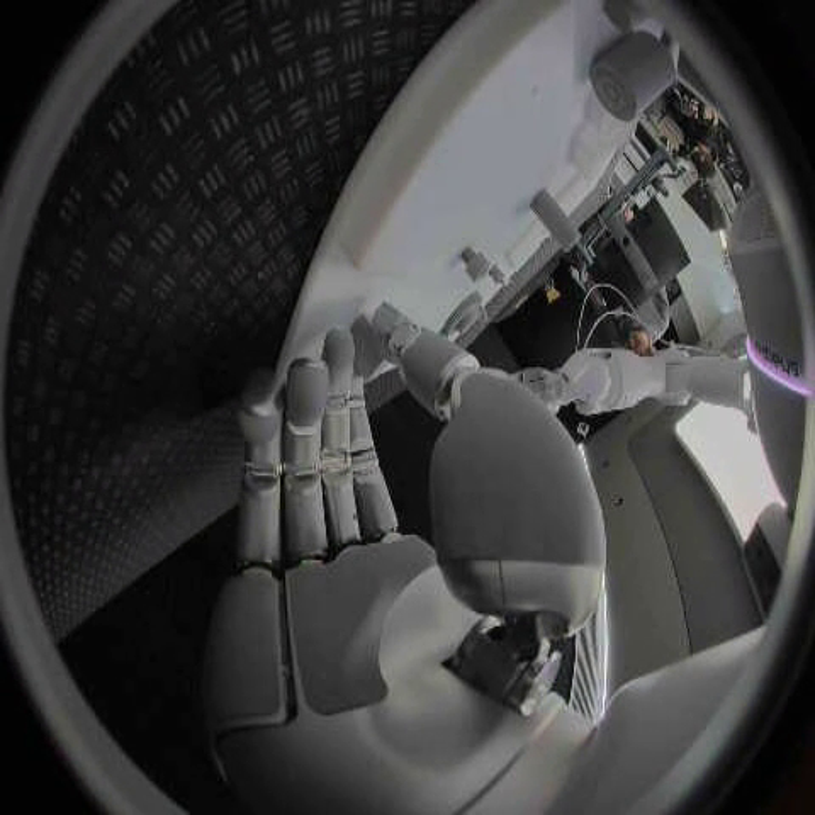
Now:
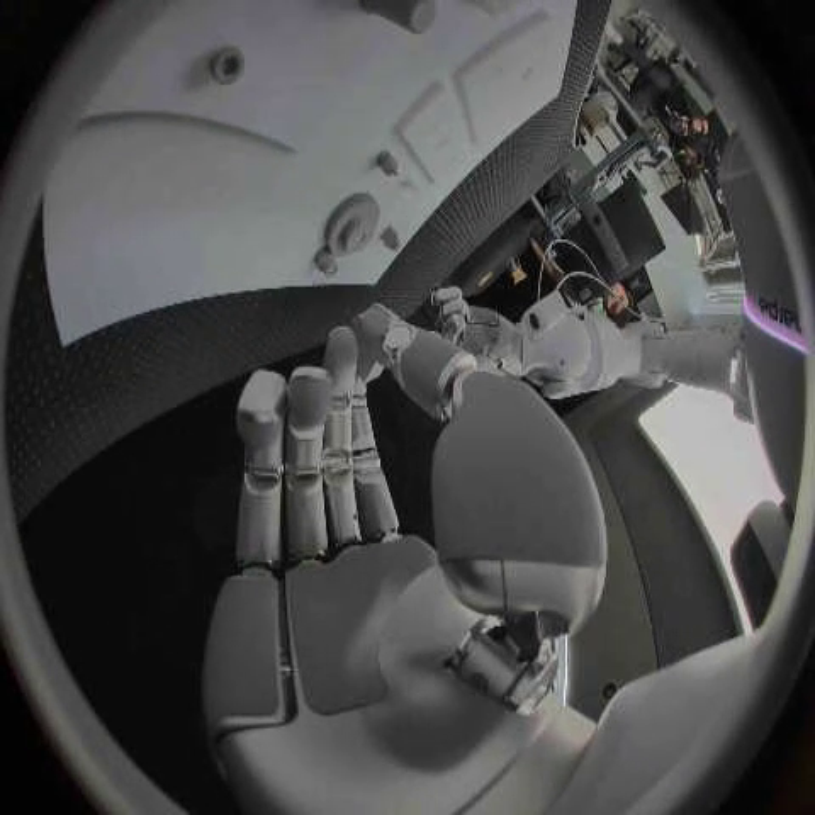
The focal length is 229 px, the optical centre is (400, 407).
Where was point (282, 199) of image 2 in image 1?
[435, 309]
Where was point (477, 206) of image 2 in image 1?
[532, 263]
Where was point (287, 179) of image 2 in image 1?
[443, 297]
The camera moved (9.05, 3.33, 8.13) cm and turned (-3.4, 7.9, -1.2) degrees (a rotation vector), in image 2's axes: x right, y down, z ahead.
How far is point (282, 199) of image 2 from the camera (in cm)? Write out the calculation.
Same point in image 1: (435, 309)
Lens distortion: too large to triangulate
Depth ≈ 12.5 cm
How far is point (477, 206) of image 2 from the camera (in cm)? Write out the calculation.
Same point in image 1: (532, 263)
Lens distortion: too large to triangulate
Depth ≈ 36.2 cm
